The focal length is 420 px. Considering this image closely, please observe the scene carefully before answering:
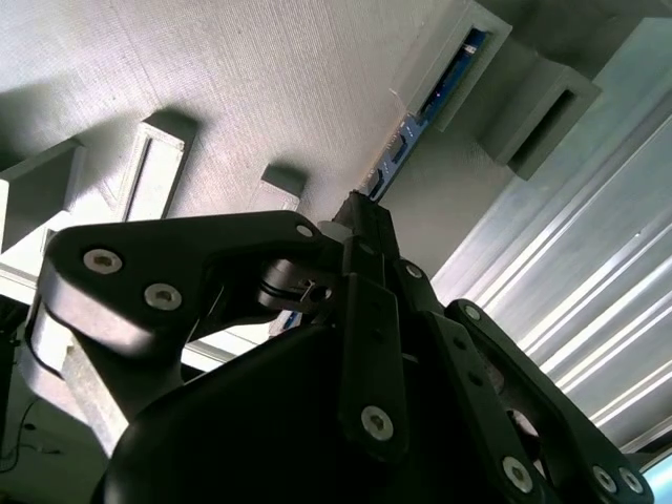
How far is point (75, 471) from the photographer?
1607mm

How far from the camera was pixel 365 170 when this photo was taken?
168 mm

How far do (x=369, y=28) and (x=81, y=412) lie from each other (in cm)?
13.6

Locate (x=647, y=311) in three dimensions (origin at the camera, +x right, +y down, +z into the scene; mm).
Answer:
(159, 32, 209)

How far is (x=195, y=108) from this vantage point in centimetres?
15.6

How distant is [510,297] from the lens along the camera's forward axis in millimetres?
206

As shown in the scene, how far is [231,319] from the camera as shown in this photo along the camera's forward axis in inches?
4.31

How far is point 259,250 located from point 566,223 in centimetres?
14.8

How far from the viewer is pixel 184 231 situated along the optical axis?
9.2 cm

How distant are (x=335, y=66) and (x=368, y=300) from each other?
0.093 meters

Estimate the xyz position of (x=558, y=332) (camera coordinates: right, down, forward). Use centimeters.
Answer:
(11.8, 4.4, 21.8)

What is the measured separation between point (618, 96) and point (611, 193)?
42mm

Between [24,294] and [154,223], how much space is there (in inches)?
7.03

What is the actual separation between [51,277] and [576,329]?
0.231 meters

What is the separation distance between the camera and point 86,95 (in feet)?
0.507

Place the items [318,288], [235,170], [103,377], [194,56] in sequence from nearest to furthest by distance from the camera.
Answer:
[103,377] → [318,288] → [194,56] → [235,170]

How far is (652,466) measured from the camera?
22.0 cm

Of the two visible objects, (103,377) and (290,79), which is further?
(290,79)

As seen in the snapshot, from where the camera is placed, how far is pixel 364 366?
7.5cm

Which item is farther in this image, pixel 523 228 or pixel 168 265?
pixel 523 228

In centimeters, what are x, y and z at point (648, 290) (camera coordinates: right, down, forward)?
(15.4, 2.0, 20.2)

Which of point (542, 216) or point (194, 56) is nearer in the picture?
point (194, 56)

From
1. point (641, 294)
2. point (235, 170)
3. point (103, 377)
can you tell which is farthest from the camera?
point (641, 294)
